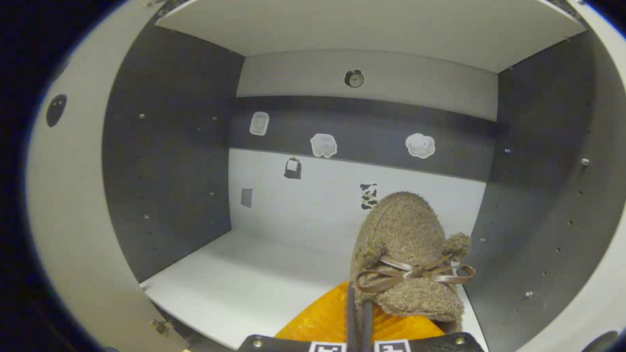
How much farther pixel (410, 87) is than pixel (528, 246) from the camera: 17.0 cm.
In this image, pixel (266, 149) is behind pixel (350, 292) by roughly 29.8 cm.
Taking depth into account, pixel (410, 87) and pixel (266, 149) are 28.3 cm apart.
The straight-line distance between pixel (528, 246) and pixel (350, 292) is 21.1 cm.
The real-world distance between pixel (459, 154) and pixel (360, 322) is approximately 33.0 cm.
